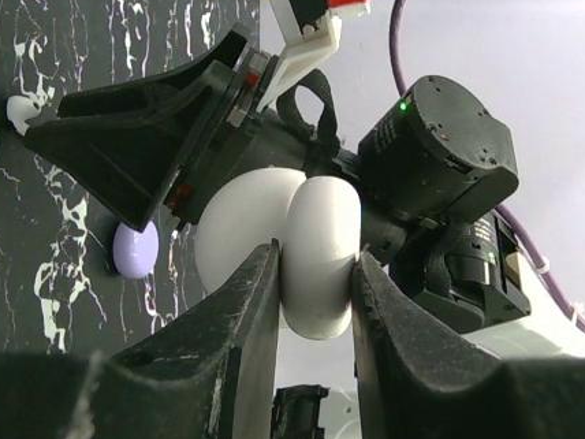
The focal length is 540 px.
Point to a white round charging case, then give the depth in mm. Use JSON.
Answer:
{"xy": [317, 253], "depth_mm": 134}

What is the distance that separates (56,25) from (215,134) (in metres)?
0.156

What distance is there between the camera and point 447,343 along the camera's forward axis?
7.8 centimetres

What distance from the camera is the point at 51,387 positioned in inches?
1.39

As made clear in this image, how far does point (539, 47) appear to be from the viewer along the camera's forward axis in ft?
2.511

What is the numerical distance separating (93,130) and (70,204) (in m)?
0.099

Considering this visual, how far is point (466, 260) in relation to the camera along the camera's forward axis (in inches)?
12.10

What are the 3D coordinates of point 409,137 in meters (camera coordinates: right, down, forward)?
(0.055, -0.038, 0.246)

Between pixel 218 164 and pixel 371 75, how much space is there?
2.000 feet

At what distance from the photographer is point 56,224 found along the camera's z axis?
344mm

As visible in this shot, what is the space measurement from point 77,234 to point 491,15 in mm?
680

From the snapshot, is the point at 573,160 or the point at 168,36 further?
the point at 573,160

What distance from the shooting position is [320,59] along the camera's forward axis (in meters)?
0.250

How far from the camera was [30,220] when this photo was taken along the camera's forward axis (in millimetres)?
321

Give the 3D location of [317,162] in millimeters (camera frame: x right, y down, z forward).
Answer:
(14, -31, 289)

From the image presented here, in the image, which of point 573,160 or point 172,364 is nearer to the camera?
point 172,364

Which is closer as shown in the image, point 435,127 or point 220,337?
point 220,337

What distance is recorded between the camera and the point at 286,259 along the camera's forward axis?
140 mm
